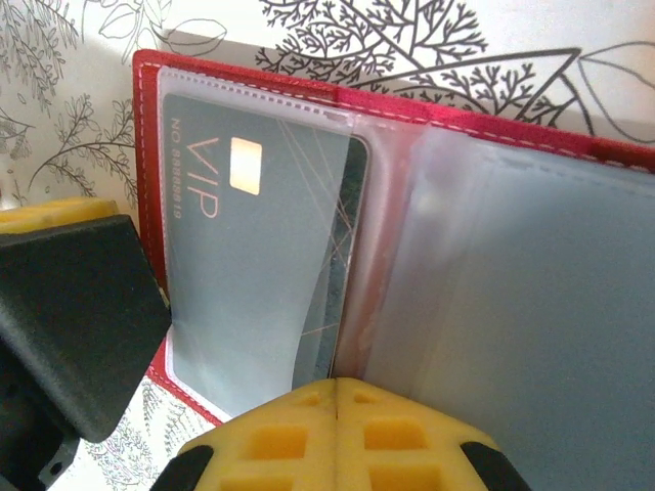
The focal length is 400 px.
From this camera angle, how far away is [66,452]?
9.7cm

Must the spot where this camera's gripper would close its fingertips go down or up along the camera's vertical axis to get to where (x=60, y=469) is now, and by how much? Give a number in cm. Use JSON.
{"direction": "down", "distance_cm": 1.9}

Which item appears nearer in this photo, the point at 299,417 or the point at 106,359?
the point at 299,417

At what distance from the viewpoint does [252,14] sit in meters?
0.09

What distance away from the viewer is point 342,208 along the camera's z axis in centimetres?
8.4

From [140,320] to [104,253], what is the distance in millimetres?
24

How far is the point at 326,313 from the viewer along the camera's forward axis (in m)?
0.09

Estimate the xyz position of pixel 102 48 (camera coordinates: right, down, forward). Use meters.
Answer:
(-0.067, -0.058, 0.116)

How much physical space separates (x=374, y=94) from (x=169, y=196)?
0.07 meters

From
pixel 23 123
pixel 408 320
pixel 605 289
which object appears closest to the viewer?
pixel 605 289

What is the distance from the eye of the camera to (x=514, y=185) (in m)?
0.07

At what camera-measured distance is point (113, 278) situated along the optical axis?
9.7 centimetres

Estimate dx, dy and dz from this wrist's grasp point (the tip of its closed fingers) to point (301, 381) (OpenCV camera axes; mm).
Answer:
(-9, -1, 7)

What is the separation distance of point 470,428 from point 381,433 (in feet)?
0.05

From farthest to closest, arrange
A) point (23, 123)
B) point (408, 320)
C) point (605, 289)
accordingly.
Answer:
point (23, 123) > point (408, 320) > point (605, 289)

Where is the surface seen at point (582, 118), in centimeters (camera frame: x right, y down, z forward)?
(3.8, -1.9, 6.0)

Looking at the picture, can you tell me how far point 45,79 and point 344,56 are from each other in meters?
0.12

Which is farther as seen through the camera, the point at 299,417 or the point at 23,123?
the point at 23,123

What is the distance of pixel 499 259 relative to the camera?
0.07 metres

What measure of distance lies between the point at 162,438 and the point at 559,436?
5.45 inches

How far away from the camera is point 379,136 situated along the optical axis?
0.249 feet

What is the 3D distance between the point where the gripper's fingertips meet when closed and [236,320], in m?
0.03

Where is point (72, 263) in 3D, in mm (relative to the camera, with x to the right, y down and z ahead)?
(-56, 4, 86)

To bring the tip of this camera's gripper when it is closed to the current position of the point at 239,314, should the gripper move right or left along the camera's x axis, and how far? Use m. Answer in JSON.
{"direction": "left", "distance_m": 0.025}

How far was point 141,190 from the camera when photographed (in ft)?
0.38

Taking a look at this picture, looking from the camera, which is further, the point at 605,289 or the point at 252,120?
the point at 252,120

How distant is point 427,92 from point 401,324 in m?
0.05
